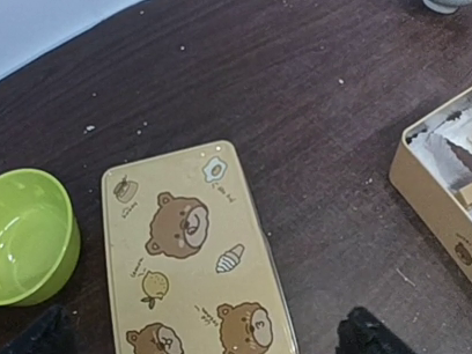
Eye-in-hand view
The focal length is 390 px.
### If this photo were rotated 360 degrees, which side would the tan box @ <455, 229> be on, left or right?
[A] left [B] right
[B] right

### Sliding the tan box @ <455, 229> straight sideways out of the frame, which way is the longer trip, right or left?
[A] left [B] right
[A] left

